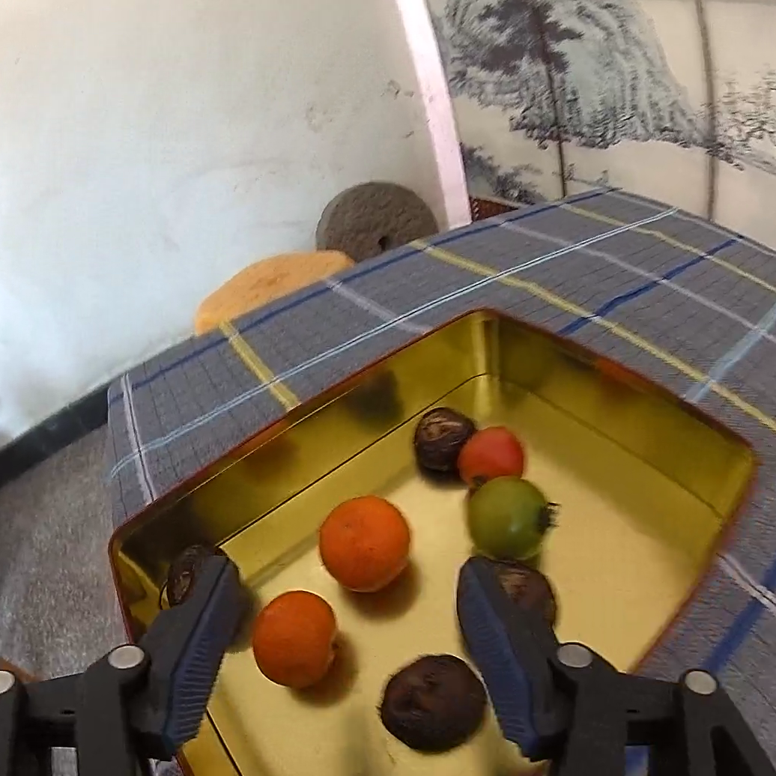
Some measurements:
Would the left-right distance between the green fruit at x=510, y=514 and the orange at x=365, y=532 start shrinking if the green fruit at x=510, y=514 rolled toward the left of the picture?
yes

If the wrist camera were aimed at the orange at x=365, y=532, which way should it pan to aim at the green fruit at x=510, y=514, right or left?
right

